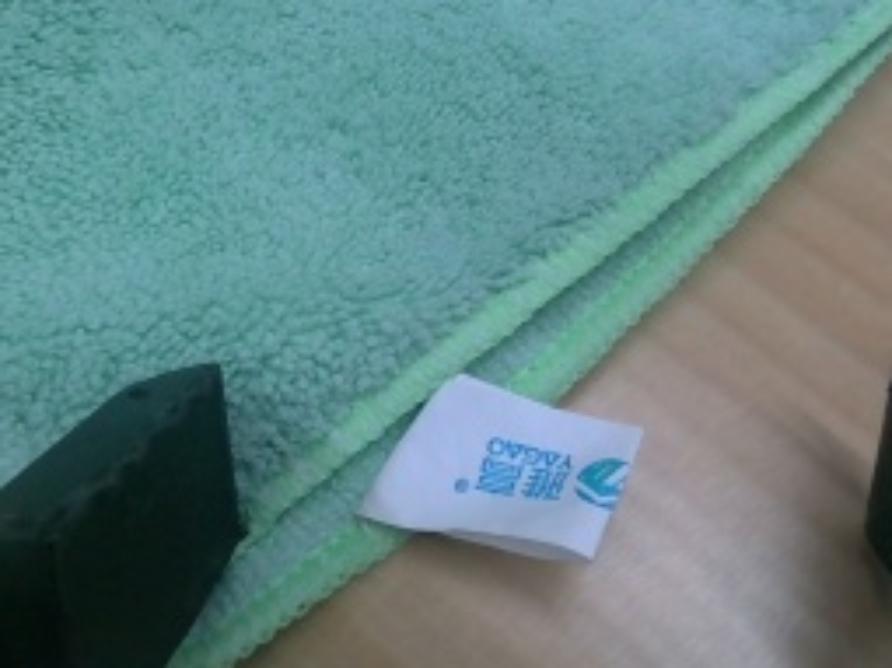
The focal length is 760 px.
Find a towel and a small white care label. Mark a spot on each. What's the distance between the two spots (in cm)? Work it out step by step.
Towel: at (344, 166), depth ≈ 11.1 cm
Small white care label: at (505, 473), depth ≈ 9.9 cm
Offset in the image plane ≈ 4.9 cm
Depth offset = 11.1 - 9.9 = 1.2 cm
Straight-line distance = √(offset in the image plane² + depth offset²) = √(4.9² + 1.2²) = 5.0 cm
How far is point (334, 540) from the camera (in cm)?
9.8
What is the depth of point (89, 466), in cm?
6.6
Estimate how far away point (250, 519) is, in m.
0.09
